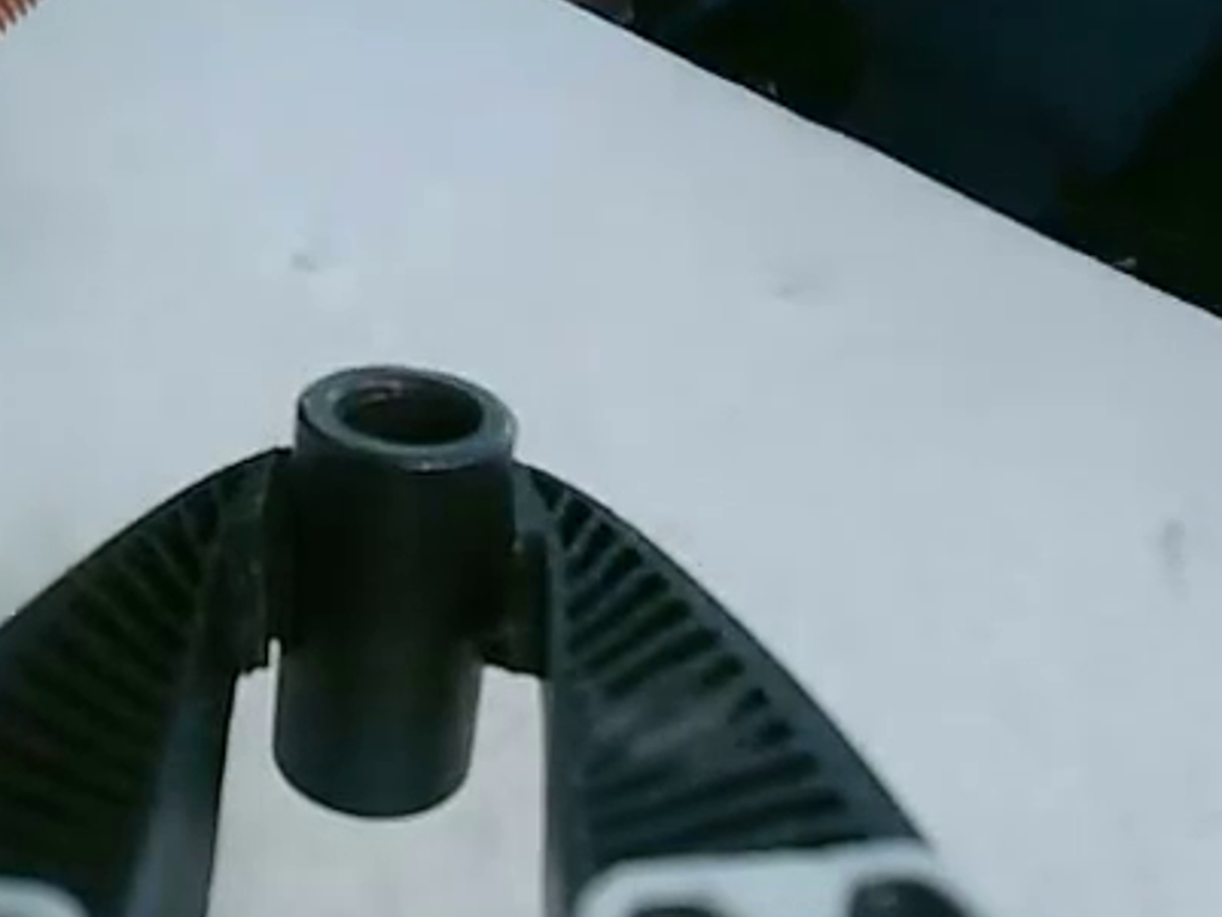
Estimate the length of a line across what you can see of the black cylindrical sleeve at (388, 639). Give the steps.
Physical size: about 4.2 cm
Opposite edges: (383, 815), (398, 371)
Size in pixels = sqrt((398 - 383)^2 + (815 - 371)^2) = 444 px
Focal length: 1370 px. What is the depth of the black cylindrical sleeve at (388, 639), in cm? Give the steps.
Depth = focal length * physical size / size in pixels = 1370 * 4.2 / 444 = 13.0 cm
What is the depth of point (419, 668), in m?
0.124
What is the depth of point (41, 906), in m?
0.076
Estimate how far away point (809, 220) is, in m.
0.402
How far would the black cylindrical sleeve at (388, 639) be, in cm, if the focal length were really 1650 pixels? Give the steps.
Depth = focal length * physical size / size in pixels = 1650 * 4.2 / 444 = 15.6 cm
